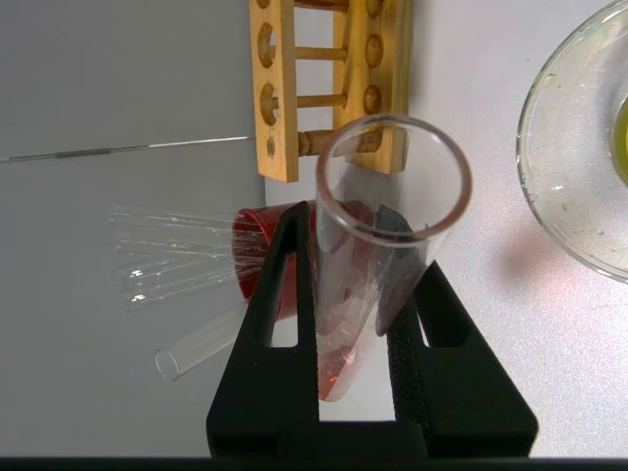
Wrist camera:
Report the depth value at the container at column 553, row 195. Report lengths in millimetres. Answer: 165
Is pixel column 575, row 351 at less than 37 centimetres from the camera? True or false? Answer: True
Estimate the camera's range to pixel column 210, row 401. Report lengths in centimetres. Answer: 52.6
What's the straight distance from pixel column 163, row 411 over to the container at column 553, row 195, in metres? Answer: 0.482
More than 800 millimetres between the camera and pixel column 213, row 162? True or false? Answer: False
